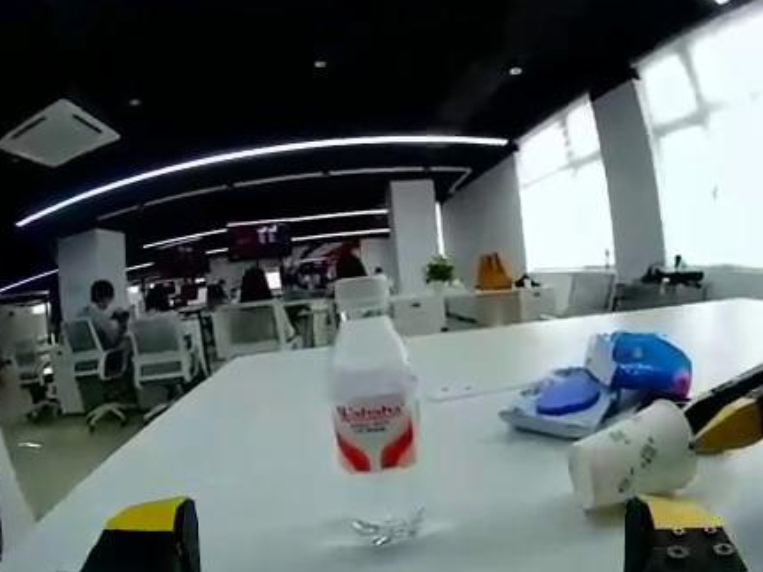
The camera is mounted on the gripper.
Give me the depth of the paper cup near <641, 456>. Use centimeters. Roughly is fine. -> approximately 22 cm
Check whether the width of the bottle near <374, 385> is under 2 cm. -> no
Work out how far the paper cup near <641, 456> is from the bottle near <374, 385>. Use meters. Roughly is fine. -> approximately 0.19 m
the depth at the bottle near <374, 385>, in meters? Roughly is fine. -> approximately 0.21 m
